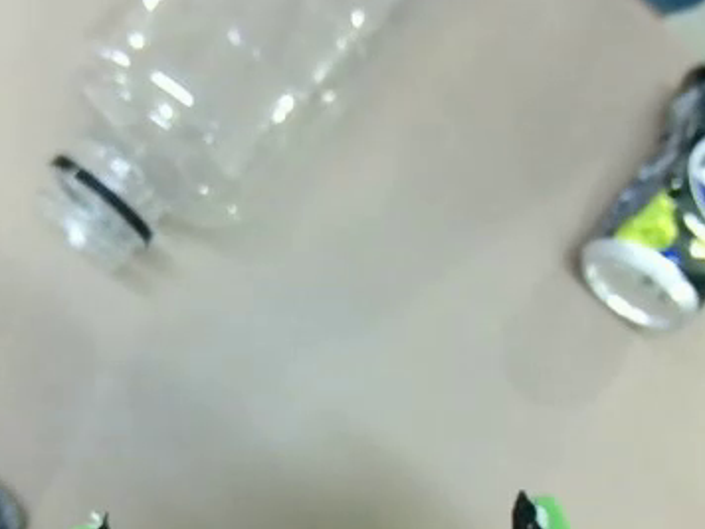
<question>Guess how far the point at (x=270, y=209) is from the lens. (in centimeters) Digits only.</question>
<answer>27.0</answer>
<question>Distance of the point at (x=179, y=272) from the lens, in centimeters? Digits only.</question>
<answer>25.9</answer>
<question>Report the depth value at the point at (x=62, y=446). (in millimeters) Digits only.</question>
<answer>238</answer>
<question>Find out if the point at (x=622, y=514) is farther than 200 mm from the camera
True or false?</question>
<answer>True</answer>
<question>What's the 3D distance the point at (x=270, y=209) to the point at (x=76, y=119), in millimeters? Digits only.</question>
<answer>84</answer>
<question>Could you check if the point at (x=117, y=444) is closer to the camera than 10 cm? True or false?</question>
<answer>False</answer>
